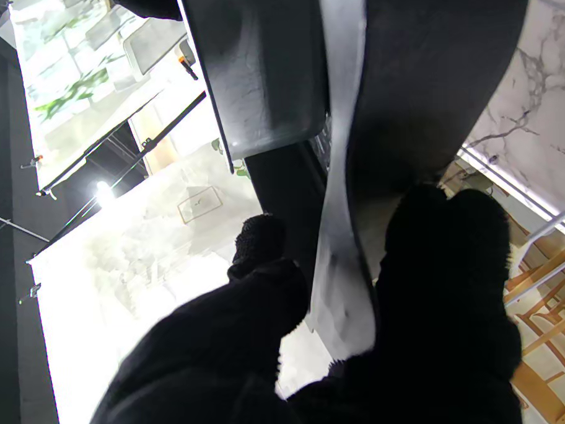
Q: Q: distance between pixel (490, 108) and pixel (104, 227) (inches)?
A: 42.8 inches
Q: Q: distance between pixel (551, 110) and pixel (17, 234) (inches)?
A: 150.2 inches
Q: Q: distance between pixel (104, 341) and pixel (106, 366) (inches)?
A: 2.6 inches
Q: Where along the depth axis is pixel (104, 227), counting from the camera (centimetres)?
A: 109.6 centimetres
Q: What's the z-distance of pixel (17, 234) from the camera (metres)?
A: 3.041 metres
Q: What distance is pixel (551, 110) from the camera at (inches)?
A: 13.5 inches
